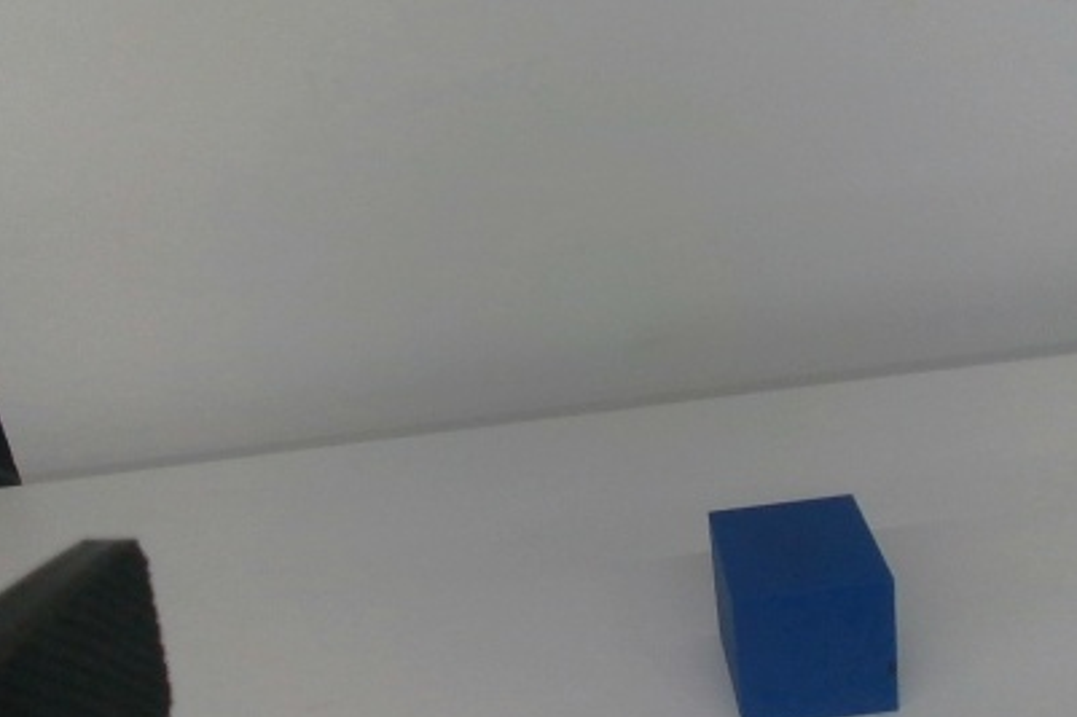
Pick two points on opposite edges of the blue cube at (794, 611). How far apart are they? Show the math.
True span ≈ 5.3 cm
Edge pixels: (721, 621), (892, 599)
Apparent span = √((892 - 721)² + (621 - 599)²) = 172 px
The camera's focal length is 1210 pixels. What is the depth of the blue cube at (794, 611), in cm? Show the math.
Distance = focal length · true span / apparent span = 1210 · 5.3 / 172 = 37.3 cm
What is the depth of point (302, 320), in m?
0.62
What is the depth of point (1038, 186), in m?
0.62
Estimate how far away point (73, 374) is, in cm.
62.2
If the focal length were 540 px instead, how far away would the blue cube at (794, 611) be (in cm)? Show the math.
Distance = focal length · true span / apparent span = 540 · 5.3 / 172 = 16.6 cm
